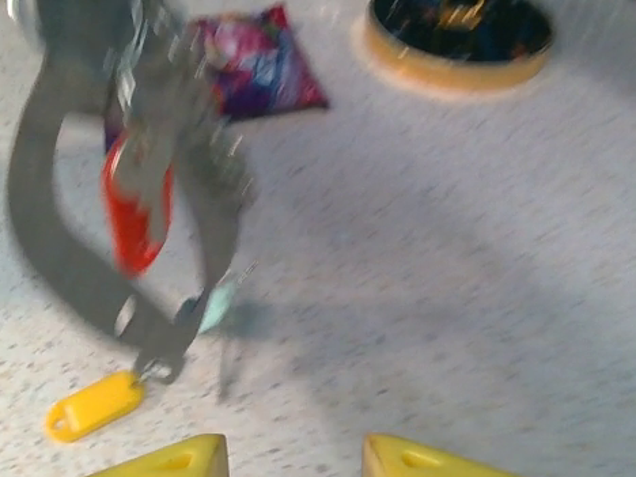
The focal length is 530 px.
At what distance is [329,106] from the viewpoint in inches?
16.02

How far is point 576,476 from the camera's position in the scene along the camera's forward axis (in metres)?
0.241

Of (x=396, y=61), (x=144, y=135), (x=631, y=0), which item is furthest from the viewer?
(x=631, y=0)

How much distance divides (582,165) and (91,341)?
1.101ft

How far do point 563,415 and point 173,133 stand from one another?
0.233m

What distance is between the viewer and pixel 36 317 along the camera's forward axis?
0.280 meters

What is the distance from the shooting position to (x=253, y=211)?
0.337m

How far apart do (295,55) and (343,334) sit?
9.03 inches

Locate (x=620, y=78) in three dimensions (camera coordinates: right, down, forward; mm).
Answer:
(244, -129, 447)

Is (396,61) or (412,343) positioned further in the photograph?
(396,61)

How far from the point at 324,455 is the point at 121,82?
7.57 inches

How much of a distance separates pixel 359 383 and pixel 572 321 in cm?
12.5

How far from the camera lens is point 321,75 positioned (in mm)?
434

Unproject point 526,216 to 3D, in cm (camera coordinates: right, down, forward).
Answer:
(13.1, -1.3, 34.3)

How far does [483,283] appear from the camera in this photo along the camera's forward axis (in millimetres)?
309

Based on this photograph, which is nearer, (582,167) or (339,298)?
(339,298)

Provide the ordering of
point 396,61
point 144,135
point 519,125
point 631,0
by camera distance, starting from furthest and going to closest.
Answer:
1. point 631,0
2. point 396,61
3. point 519,125
4. point 144,135

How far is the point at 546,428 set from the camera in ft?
0.837

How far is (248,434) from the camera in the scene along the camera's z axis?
24.6cm

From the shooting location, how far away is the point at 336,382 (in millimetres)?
265

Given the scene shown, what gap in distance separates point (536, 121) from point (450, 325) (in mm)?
198

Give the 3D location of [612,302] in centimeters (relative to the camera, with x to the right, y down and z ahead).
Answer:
(16.5, 3.6, 30.4)

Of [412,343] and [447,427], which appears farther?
[412,343]
